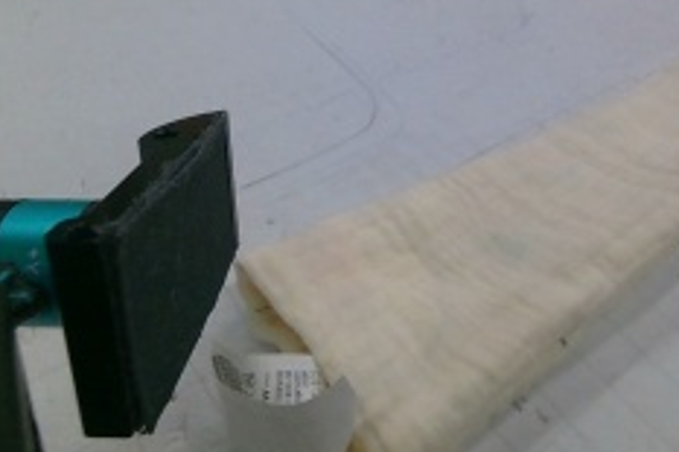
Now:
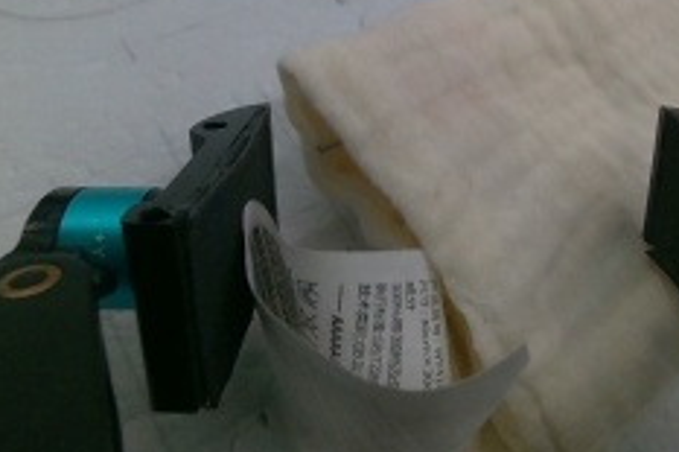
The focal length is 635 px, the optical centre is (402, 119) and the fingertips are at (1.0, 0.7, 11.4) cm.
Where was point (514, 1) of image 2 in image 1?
[372, 217]
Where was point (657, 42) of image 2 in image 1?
[458, 236]
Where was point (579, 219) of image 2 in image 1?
[408, 339]
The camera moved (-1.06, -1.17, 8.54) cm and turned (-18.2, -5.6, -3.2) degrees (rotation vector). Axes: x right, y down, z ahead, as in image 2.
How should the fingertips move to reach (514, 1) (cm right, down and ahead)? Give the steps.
Match in image 1: (372, 217)
Lens distortion: small
With the camera's turn undone = (372, 217) rotated by (18.2, 5.6, 3.2) degrees = (435, 13)
Shift in x = 435 - 514 = -79 px
Pixels from centre = 435 - 402 = 33 px
Depth = (focal length * move right - pixels from centre * move ahead) / shift = (635 * (-1.06) - 33 * 8.54) / (-79) = (-673.1 - 281.82) / (-79) = -954.92 / (-79) = 12.1 cm
Right of the camera = (x - centre x) * depth / focal length = (514 - 402) * 12.1 / 635 = 2.1 cm
Down from the camera = (y - centre y) * depth / focal length = (1 - 119) * 12.1 / 635 = -2.2 cm
Offset = (right, down, depth) - fingertips = (2.1, -2.2, 12.1) - (1.0, 0.7, 11.4) = (1.1, -2.9, 0.7) cm
Would the fingertips close on that exact spot? no
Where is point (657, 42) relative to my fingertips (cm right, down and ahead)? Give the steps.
Match in image 1: (458, 236)
Lens distortion: small
With the camera's turn undone = (458, 236) rotated by (18.2, 5.6, 3.2) degrees = (520, 37)
Shift in x = 520 - 657 = -137 px
Pixels from centre = 520 - 402 = 118 px
Depth = (focal length * move right - pixels from centre * move ahead) / shift = (635 * (-1.06) - 118 * 8.54) / (-137) = (-673.1 - 1007.72) / (-137) = -1680.82 / (-137) = 12.3 cm
Right of the camera = (x - centre x) * depth / focal length = (657 - 402) * 12.3 / 635 = 4.9 cm
Down from the camera = (y - centre y) * depth / focal length = (42 - 119) * 12.3 / 635 = -1.5 cm
Offset = (right, down, depth) - fingertips = (4.9, -1.5, 12.3) - (1.0, 0.7, 11.4) = (3.9, -2.2, 0.9) cm
Would the fingertips close on that exact spot? no
